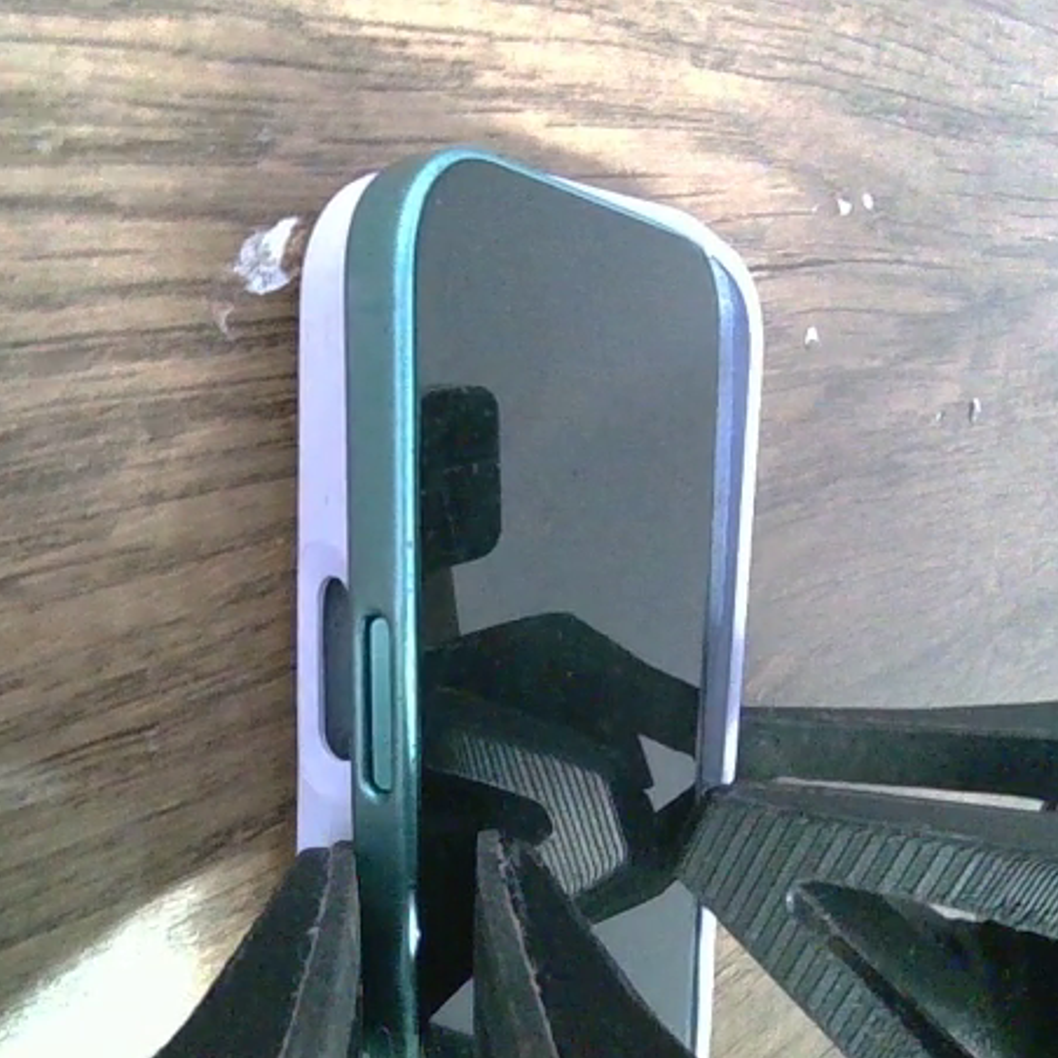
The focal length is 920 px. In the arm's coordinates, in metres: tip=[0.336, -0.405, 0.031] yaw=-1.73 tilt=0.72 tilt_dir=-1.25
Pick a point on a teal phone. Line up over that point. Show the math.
Teal phone: pixel (555, 335)
Going straight down, the gripper lands at: (418, 899)
Error right in the picture ≈ 0.019 m
Error up in the picture ≈ 0.058 m
Picture right, in the arm's axes = (cos(yaw), sin(yaw)) = (cos(-1.73), sin(-1.73)) = (-0.159, -0.987)
Picture up, in the arm's axes = (-sin(yaw), cos(yaw)) = (0.987, -0.159)
Move = error right · picture right + error up · picture up = 0.019 · (-0.159, -0.987) + 0.058 · (0.987, -0.159) = (0.054, -0.028) m
Goal = tip + move = (0.336, -0.405) + (0.054, -0.028) = (0.390, -0.433) m
Length of the move = √(0.054² + (-0.028)²) = 0.061 m
Lined up already (within 0.02 m)? 0.061 ≥ 0.02, so no
